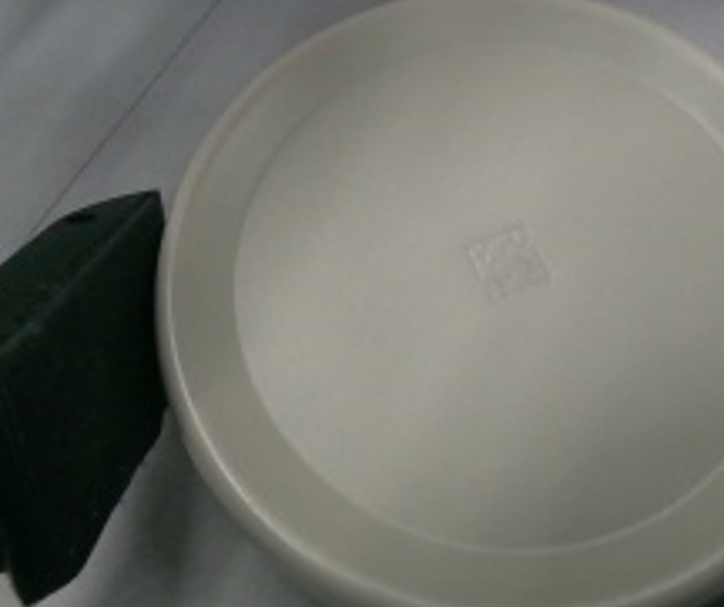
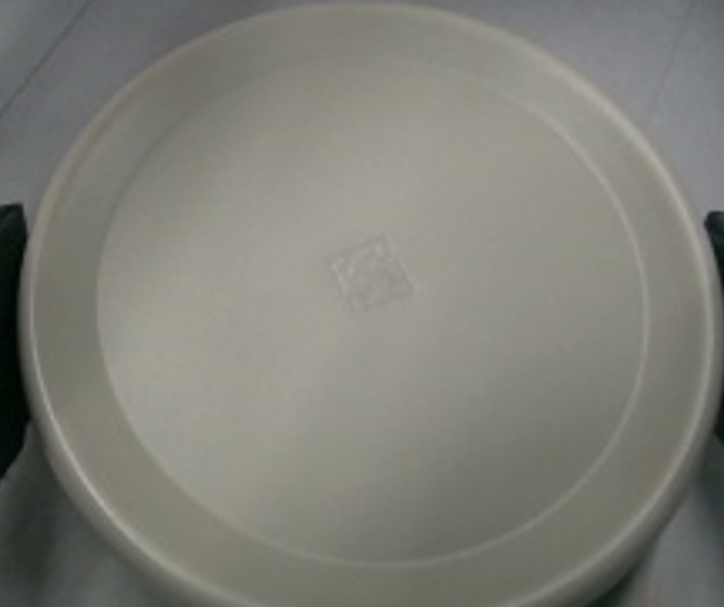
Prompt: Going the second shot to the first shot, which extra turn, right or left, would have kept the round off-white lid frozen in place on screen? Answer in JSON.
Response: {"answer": "right"}

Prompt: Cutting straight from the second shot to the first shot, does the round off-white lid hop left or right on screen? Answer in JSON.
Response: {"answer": "right"}

